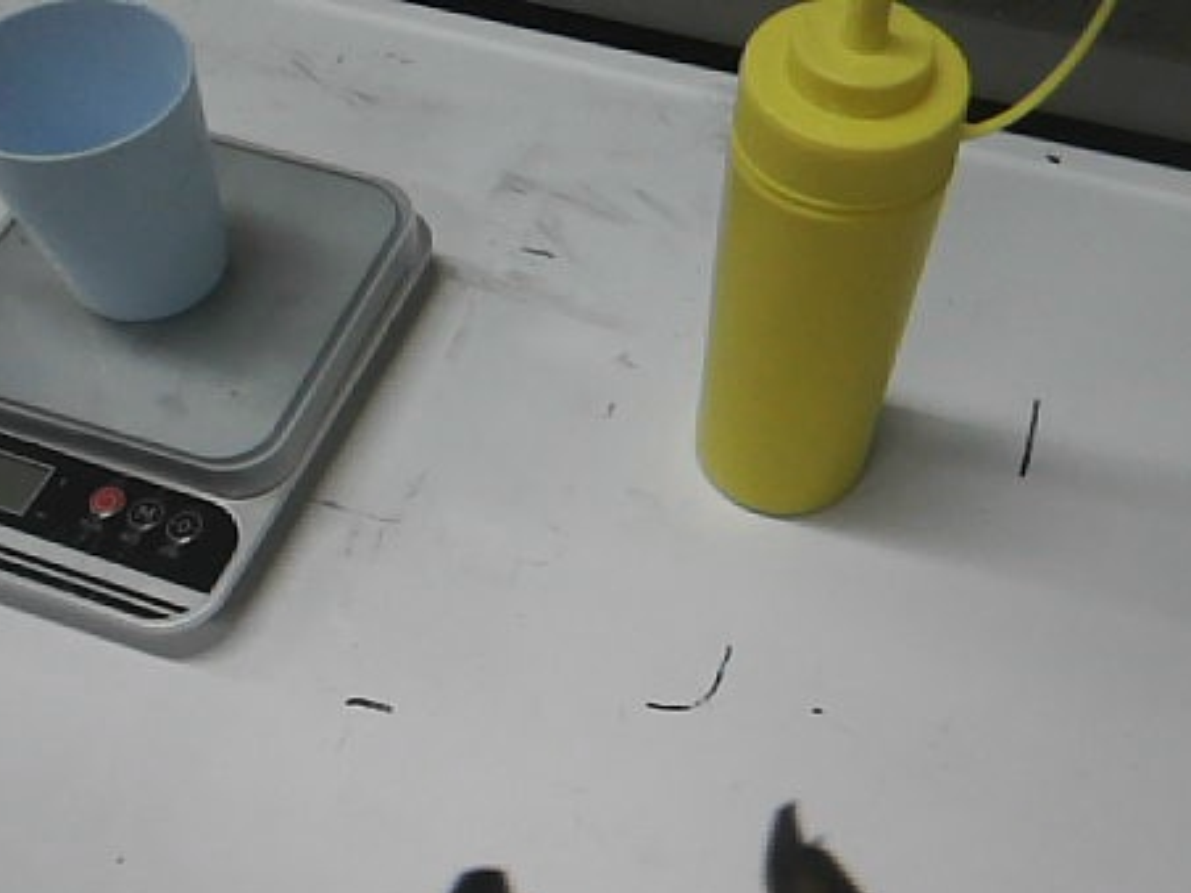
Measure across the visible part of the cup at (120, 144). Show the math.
True size ≈ 6.8 cm
Opposite edges: (15, 215), (197, 94)
Apparent size = √((197 - 15)² + (215 - 94)²) = 219 px
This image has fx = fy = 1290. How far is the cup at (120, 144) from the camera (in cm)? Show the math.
Depth = focal length × true size / apparent size = 1290 × 6.8 / 219 = 40.1 cm
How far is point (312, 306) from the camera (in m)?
0.464
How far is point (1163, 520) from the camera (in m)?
0.470
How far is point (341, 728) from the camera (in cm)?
42.0
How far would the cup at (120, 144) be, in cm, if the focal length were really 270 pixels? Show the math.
Depth = focal length × true size / apparent size = 270 × 6.8 / 219 = 8.4 cm
